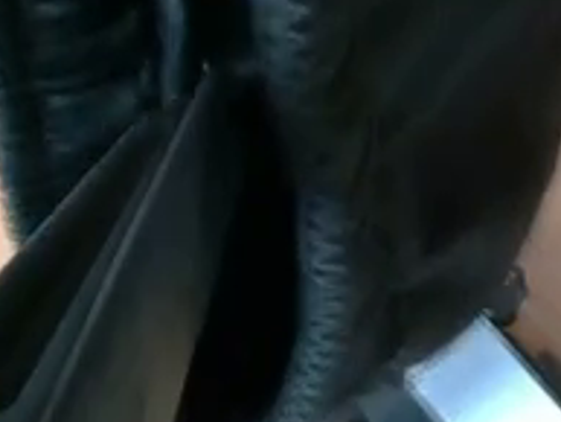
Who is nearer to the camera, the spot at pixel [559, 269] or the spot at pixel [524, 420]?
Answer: spot at pixel [524, 420]
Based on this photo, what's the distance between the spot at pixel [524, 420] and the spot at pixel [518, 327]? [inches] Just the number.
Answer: 11.1
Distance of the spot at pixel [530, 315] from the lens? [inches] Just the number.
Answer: 45.7
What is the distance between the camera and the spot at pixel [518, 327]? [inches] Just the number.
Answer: 45.9
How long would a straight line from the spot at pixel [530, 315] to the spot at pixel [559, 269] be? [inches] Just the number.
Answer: 2.7
